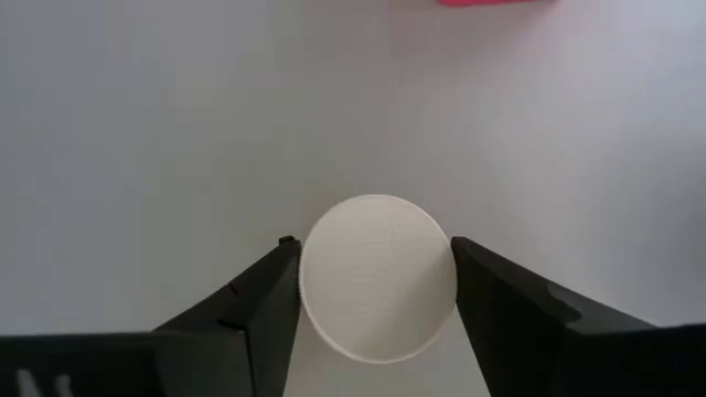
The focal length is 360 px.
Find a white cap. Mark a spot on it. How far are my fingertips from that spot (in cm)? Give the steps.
Where the fingertips would meet: pixel (384, 256), depth ~ 10.9 cm
White cap: pixel (377, 279), depth ~ 10.1 cm
Ahead = object depth - fingertip depth = 10.1 - 10.9 = -0.8 cm
Right of the fingertips ~ -0.3 cm
Down from the fingertips ~ 0.5 cm
Straight-line distance = sqrt(ahead**2 + right**2 + down**2) = sqrt((-0.8)**2 + (-0.3)**2 + 0.5**2) = 1.0 cm
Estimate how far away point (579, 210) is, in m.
0.201
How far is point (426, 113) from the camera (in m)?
0.203
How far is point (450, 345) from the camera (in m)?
0.171
